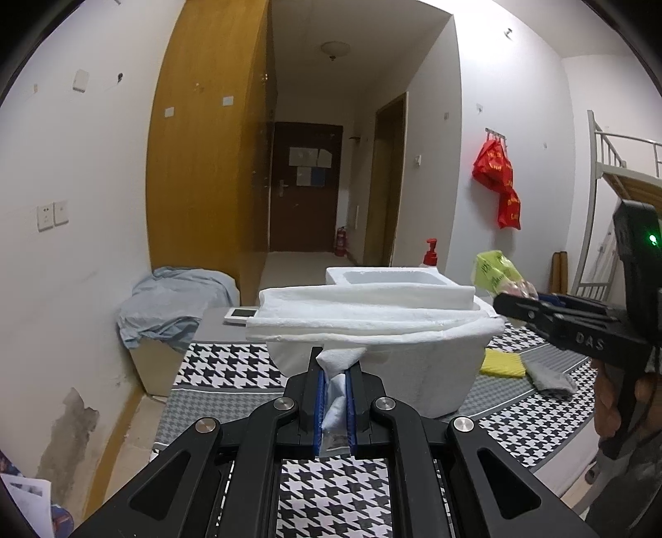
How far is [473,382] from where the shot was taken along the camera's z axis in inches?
10.93

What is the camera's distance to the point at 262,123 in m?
1.881

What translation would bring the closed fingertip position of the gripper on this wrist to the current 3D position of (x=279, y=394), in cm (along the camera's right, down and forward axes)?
(-7.6, 11.6, 20.4)

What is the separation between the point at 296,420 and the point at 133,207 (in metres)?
1.480

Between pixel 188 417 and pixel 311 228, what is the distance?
3.781 meters

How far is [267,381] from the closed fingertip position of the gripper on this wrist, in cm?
26.9

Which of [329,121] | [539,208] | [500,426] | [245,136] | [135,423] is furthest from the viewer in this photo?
[329,121]

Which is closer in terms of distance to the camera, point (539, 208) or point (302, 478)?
point (302, 478)

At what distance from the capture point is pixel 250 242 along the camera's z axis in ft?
6.177

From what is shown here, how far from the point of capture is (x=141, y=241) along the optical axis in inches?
44.73

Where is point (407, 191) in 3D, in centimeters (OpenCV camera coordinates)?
(62.8, -80.8, 196.9)

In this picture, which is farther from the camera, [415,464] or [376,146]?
[376,146]

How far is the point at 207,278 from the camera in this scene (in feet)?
4.136

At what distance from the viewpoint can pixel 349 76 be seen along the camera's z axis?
2.400m

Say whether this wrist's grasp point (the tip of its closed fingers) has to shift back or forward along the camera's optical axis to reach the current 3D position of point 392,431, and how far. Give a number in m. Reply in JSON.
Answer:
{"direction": "back", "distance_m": 0.064}

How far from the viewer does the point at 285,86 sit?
278.8cm

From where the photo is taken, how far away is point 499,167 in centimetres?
117.2

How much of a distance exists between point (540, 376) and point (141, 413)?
5.175 ft

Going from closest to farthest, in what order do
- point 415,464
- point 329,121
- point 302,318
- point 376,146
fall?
point 415,464, point 302,318, point 376,146, point 329,121

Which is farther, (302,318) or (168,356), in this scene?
(168,356)

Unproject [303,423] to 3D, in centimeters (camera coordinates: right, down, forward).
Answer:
(-0.9, 4.3, 7.2)

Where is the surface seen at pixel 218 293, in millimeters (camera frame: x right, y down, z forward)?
(-578, 28, 1200)

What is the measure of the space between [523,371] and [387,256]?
226.9 cm

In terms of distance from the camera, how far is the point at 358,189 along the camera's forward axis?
128.85 inches

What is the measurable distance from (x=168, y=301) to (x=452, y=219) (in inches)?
64.80

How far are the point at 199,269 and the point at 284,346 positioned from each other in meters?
1.439

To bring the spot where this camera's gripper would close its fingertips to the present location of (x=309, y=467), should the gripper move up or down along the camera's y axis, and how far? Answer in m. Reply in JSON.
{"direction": "down", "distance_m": 0.163}
